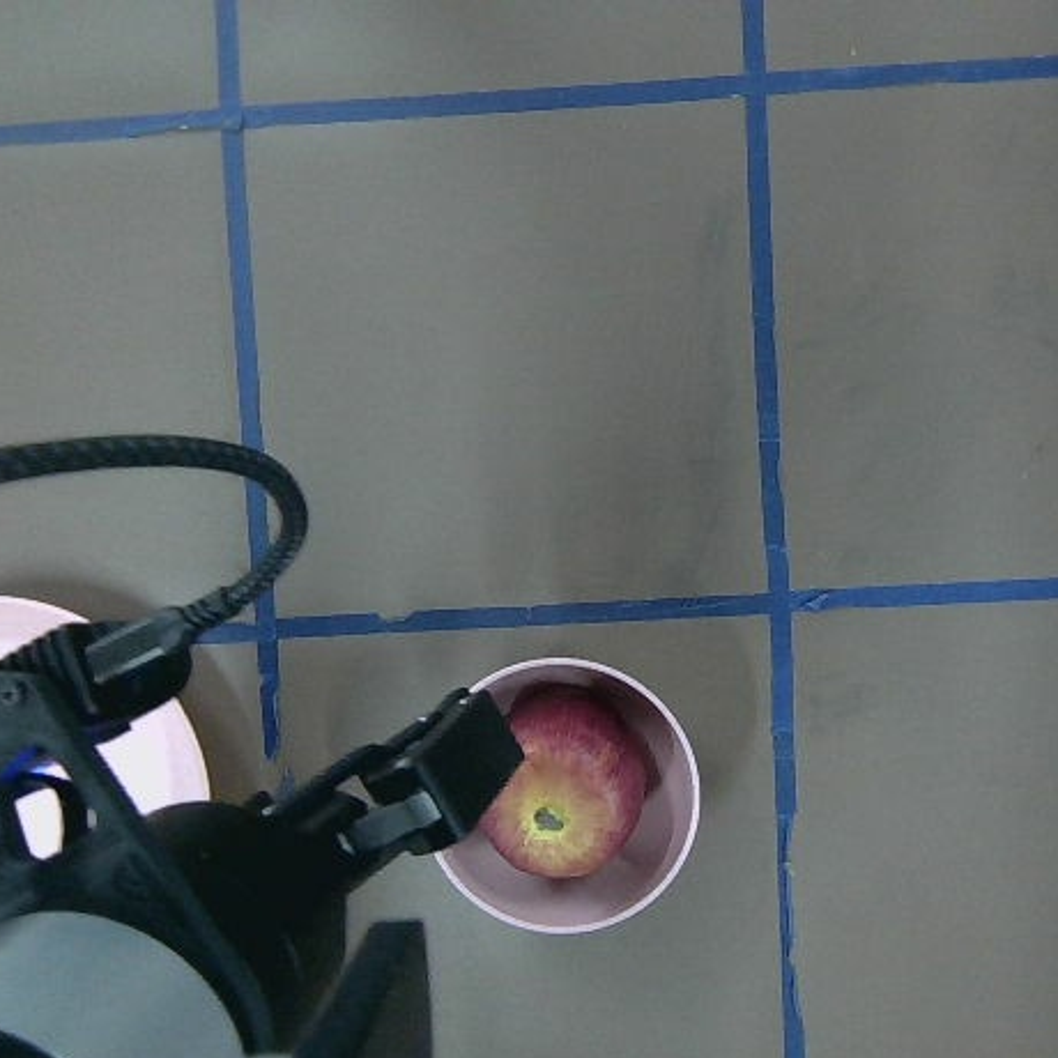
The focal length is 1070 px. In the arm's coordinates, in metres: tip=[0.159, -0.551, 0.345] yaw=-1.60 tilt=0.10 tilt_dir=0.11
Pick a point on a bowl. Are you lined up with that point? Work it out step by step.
Bowl: pixel (557, 907)
Where the gripper would land: (710, 674)
Offset right in the image ≈ -0.070 m
Offset up in the image ≈ -0.097 m
Image right, in the arm's axes = (cos(yaw), sin(yaw)) = (cos(-1.60), sin(-1.60)) = (-0.029, -1.000)
Image up, in the arm's axes = (-sin(yaw), cos(yaw)) = (1.000, -0.029)
Move = offset right * image right + offset up * image up = -0.070 * (-0.029, -1.000) + (-0.097) * (1.000, -0.029) = (-0.095, 0.073) m
Target = tip + move = (0.159, -0.551) + (-0.095, 0.073) = (0.064, -0.478) m
Distance to move = sqrt((-0.095)^2 + 0.073^2) = 0.120 m
Lined up (within 0.02 m)? 0.120 >= 0.02, so no
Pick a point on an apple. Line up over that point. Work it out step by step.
Apple: pixel (562, 817)
Where the gripper would land: (710, 674)
Offset right in the image ≈ -0.064 m
Offset up in the image ≈ -0.050 m
Image right, in the arm's axes = (cos(yaw), sin(yaw)) = (cos(-1.60), sin(-1.60)) = (-0.029, -1.000)
Image up, in the arm's axes = (-sin(yaw), cos(yaw)) = (1.000, -0.029)
Move = offset right * image right + offset up * image up = -0.064 * (-0.029, -1.000) + (-0.050) * (1.000, -0.029) = (-0.048, 0.065) m
Target = tip + move = (0.159, -0.551) + (-0.048, 0.065) = (0.111, -0.486) m
Distance to move = sqrt((-0.048)^2 + 0.065^2) = 0.081 m
Lined up already (within 0.02 m)? 0.081 >= 0.02, so no
